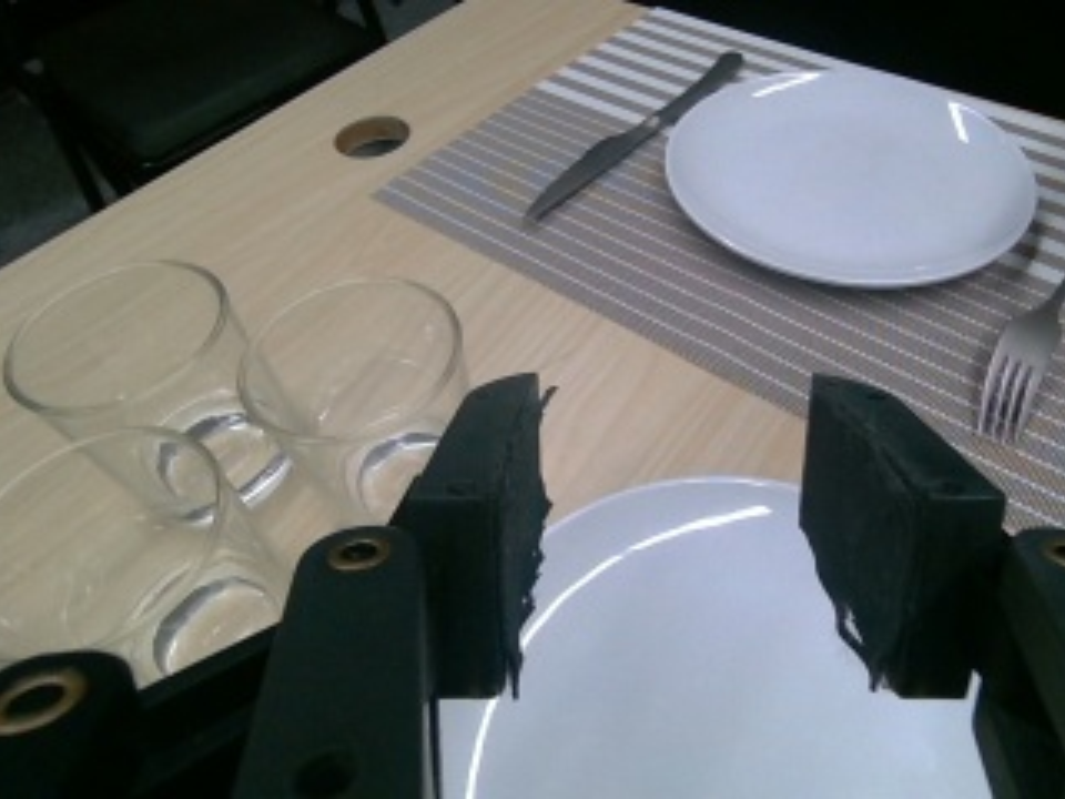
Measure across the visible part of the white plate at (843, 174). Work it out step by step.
True size ≈ 19.8 cm
Edge pixels: (670, 176), (1030, 176)
Size in pixels = 1030 − 670 = 360 px
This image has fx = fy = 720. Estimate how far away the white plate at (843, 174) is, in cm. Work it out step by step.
Depth = focal length × true size ÷ size in pixels = 720 × 19.8 ÷ 360 = 39.6 cm
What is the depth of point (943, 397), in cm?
32.5
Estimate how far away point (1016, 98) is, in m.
0.519
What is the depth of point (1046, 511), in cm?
28.8
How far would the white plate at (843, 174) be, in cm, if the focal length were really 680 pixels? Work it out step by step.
Depth = focal length × true size ÷ size in pixels = 680 × 19.8 ÷ 360 = 37.4 cm
